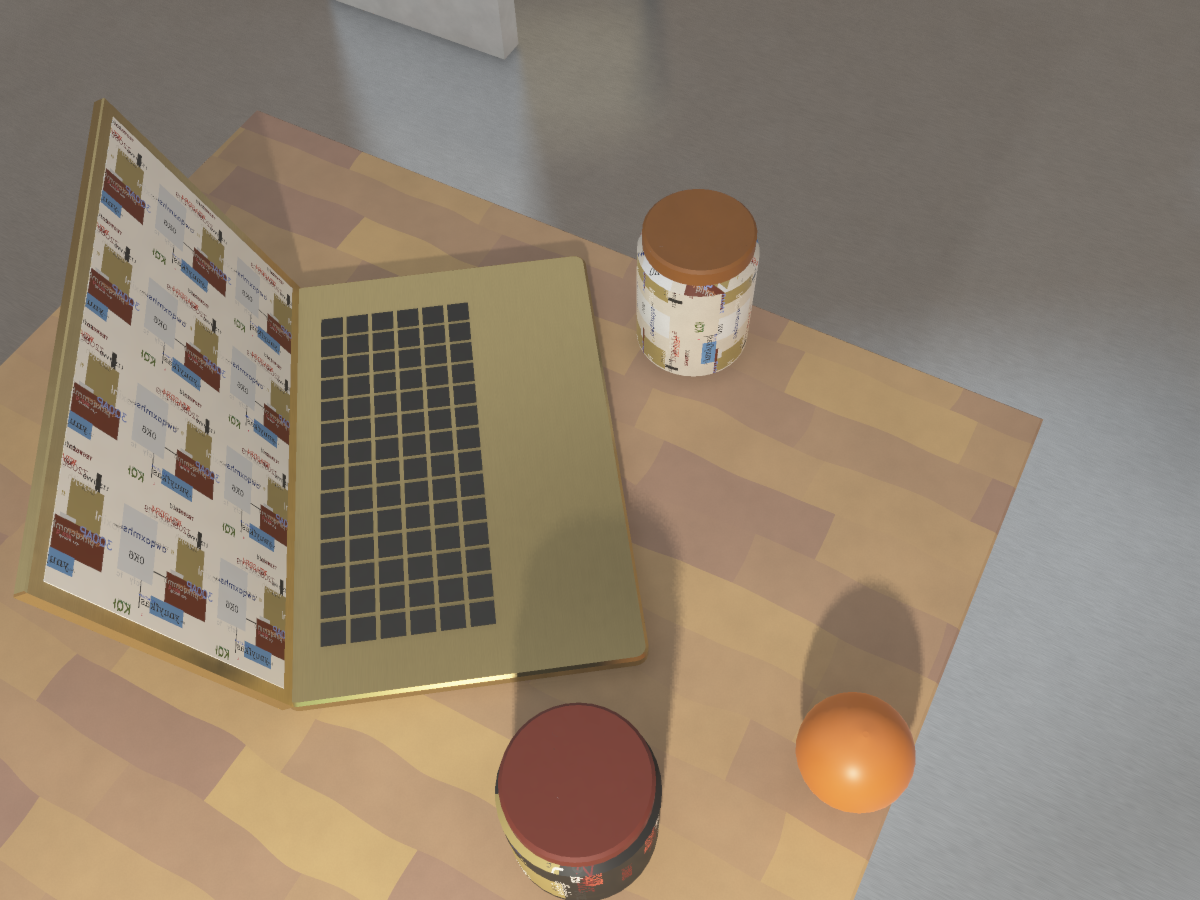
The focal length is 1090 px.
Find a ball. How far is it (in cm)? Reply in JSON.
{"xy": [855, 752], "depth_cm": 58.9}
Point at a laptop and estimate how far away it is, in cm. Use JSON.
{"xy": [321, 460], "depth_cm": 75.5}
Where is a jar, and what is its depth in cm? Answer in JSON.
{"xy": [579, 801], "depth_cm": 54.3}
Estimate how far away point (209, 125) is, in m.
1.96
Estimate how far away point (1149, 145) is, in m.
1.87
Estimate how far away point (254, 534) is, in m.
0.68
